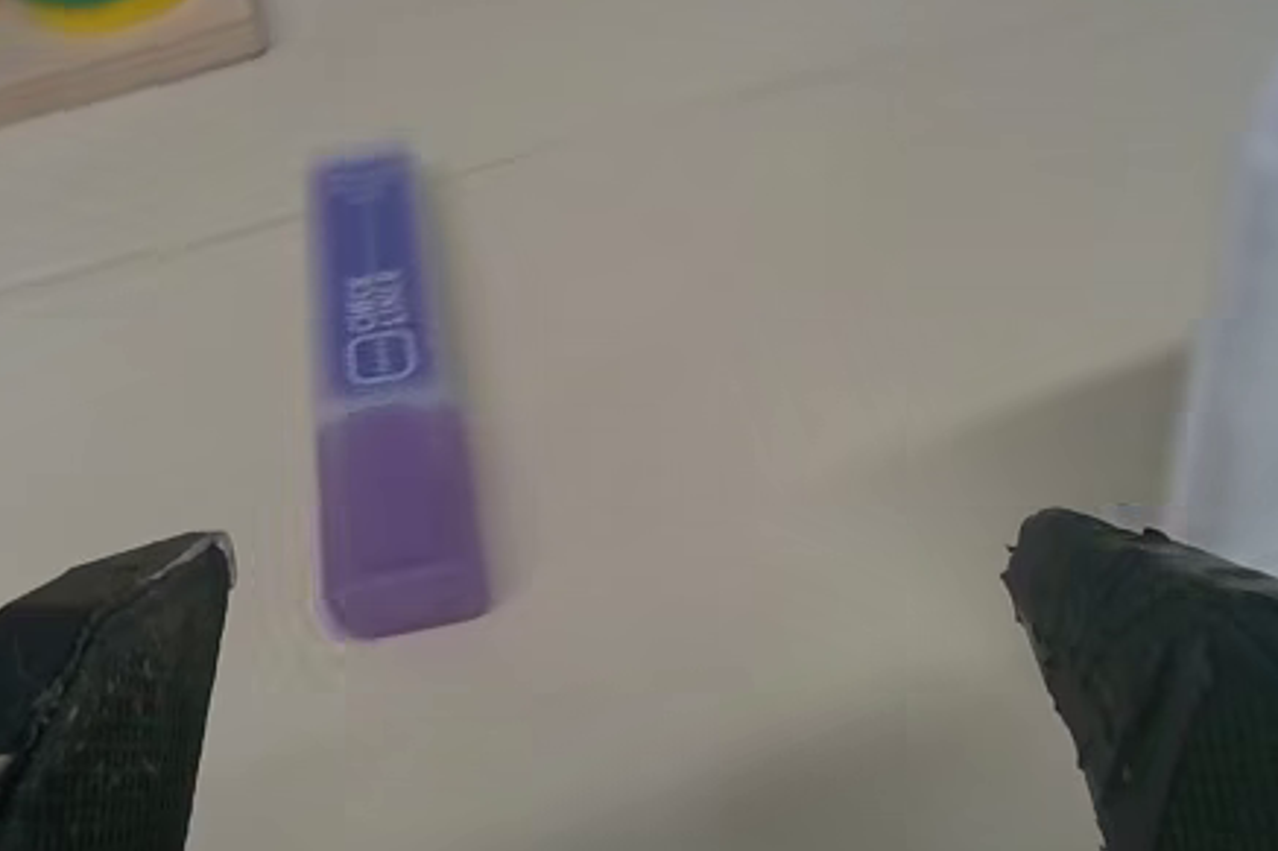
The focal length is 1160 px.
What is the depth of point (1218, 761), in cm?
7.3
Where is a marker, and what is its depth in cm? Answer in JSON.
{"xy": [399, 530], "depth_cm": 18.4}
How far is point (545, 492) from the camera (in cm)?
20.1
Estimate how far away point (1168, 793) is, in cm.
7.9
